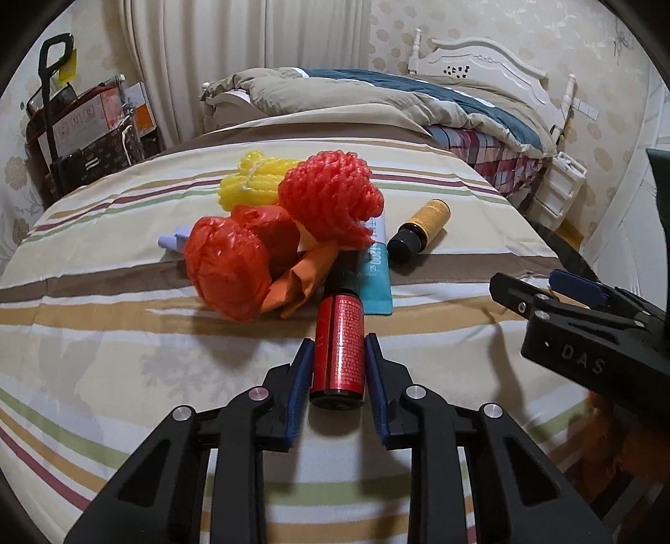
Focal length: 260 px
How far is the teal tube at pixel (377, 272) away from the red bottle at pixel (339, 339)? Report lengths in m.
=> 0.060 metres
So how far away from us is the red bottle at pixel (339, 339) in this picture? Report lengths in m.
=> 0.110 metres
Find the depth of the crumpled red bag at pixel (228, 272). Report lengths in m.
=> 0.104 metres
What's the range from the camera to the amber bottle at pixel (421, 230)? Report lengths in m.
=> 0.166 metres
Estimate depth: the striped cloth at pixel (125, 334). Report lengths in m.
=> 0.120 metres
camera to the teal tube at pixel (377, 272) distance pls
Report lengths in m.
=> 0.156 metres
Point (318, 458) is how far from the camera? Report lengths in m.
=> 0.093 metres
